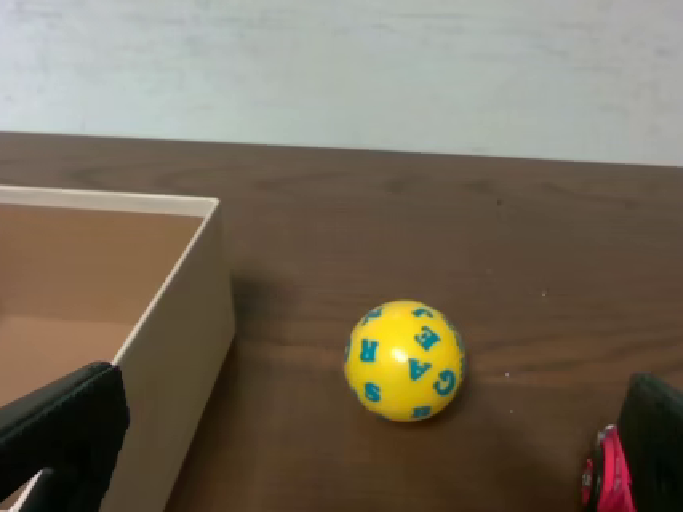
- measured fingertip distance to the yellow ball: 16.7 cm
